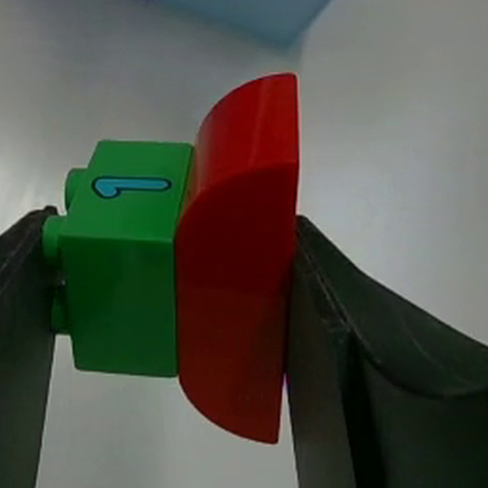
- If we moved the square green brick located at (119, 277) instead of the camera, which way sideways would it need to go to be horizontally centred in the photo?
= right
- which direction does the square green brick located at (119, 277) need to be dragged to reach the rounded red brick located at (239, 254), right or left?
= right
